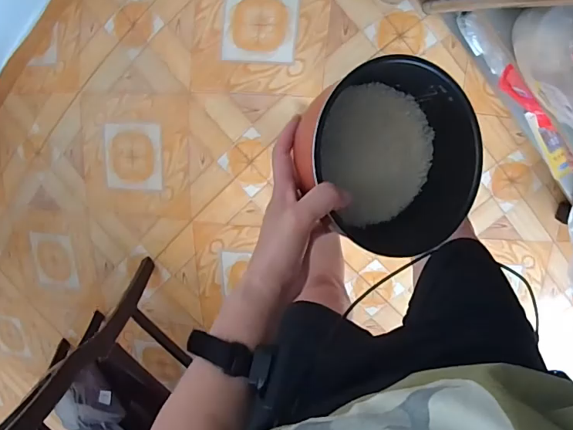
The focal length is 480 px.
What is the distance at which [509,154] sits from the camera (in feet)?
3.86

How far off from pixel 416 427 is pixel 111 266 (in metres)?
1.33

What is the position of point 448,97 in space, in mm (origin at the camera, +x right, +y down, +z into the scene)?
(166, -125, 468)

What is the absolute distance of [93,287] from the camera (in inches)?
57.79

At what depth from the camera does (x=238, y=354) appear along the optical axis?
385 mm

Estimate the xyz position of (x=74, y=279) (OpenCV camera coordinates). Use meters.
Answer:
(-0.737, 0.206, 1.488)

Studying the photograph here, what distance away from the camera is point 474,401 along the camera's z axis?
10.11 inches

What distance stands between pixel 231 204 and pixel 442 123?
2.809 ft

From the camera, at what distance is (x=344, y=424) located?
0.29 meters

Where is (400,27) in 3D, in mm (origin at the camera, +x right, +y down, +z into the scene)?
(255, -459, 1074)

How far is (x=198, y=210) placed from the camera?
131.4 cm

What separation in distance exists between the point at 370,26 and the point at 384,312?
31.21 inches

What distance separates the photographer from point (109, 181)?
1.32 meters

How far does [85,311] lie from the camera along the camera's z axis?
1506 mm

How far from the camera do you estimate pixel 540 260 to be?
1.23m
